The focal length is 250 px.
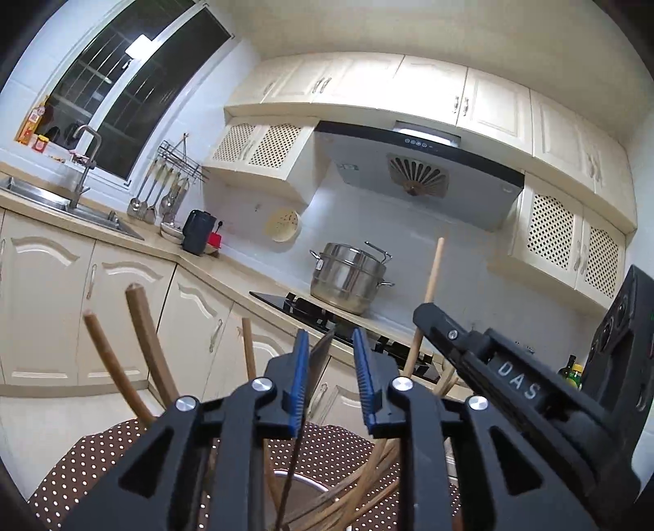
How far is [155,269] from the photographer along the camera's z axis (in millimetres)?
877

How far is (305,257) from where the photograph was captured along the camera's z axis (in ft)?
4.578

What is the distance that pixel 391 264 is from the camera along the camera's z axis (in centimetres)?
124.0

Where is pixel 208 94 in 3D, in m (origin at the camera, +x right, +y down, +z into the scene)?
(-0.780, -1.160, 1.184)

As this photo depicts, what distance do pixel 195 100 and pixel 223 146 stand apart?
39.2cm

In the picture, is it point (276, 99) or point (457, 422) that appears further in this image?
point (276, 99)

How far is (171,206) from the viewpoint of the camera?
4.312 ft

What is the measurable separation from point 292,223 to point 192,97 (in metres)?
1.074

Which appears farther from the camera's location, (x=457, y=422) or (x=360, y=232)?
(x=360, y=232)

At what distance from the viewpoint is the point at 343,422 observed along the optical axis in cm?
65.2

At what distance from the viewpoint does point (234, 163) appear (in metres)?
1.311

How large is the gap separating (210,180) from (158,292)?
94.4 centimetres

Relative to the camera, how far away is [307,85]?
1.112 meters

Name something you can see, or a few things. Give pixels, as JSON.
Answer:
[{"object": "thin dark blade", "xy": [321, 353]}]

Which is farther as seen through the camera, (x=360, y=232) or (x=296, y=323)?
(x=360, y=232)

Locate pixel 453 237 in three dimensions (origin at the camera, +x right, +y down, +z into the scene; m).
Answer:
(0.629, -0.180, 1.152)

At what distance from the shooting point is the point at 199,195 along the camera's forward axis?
4.946 ft

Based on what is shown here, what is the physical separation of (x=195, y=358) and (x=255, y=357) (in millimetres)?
300
